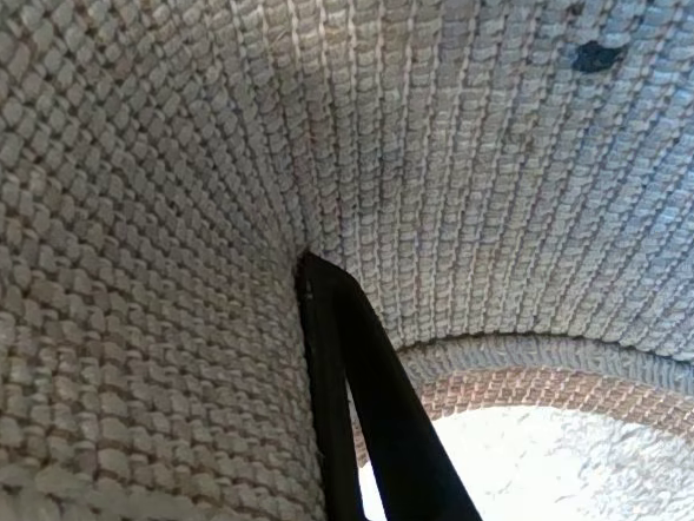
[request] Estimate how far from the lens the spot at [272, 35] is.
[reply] 4.1 inches
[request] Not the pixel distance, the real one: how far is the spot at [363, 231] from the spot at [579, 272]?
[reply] 1.7 inches
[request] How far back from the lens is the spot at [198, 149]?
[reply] 4.3 inches
